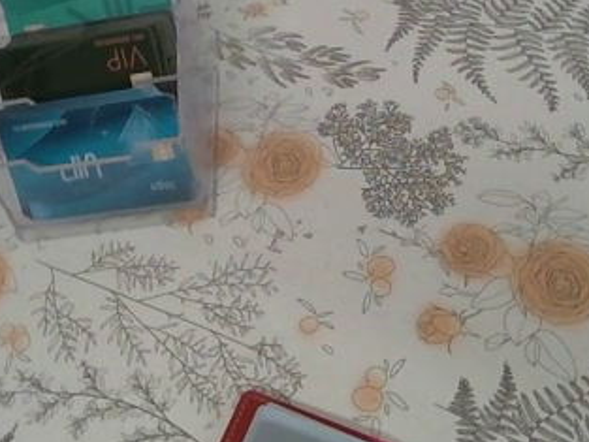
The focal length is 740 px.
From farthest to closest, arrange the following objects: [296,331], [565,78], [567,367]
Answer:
[565,78]
[296,331]
[567,367]

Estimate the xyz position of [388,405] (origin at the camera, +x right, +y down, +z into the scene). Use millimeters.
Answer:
(40, 78, 316)

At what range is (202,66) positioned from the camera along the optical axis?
1.289 ft

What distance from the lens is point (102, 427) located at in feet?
1.110

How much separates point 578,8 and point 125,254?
0.896 feet

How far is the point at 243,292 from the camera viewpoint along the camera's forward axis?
0.354 metres

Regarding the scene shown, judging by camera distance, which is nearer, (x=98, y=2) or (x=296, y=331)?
(x=296, y=331)

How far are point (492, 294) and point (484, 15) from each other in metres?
0.164

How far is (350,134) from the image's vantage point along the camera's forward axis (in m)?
0.383

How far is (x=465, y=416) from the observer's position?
307 millimetres

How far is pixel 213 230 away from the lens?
0.373 meters

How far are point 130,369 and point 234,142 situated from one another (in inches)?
5.03

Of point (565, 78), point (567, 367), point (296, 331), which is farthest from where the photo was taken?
point (565, 78)

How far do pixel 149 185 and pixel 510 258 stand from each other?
0.177 meters

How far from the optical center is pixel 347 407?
1.048 ft

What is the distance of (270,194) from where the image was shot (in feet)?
1.233

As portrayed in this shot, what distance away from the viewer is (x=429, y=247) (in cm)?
34.5

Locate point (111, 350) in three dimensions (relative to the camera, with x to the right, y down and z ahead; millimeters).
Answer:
(-85, 61, 354)

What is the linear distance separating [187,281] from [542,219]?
17.1 centimetres

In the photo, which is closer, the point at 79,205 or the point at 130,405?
the point at 130,405

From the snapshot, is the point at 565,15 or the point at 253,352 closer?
the point at 253,352

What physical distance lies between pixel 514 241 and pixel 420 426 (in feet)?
0.310

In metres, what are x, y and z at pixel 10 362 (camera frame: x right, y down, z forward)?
(-0.135, 0.067, 0.363)
